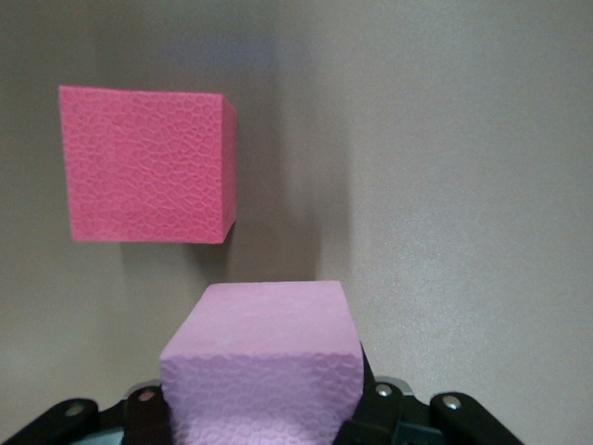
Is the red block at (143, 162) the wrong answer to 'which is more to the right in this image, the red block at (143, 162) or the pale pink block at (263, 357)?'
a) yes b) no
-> a)
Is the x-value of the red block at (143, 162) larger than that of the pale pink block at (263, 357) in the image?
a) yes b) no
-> b)
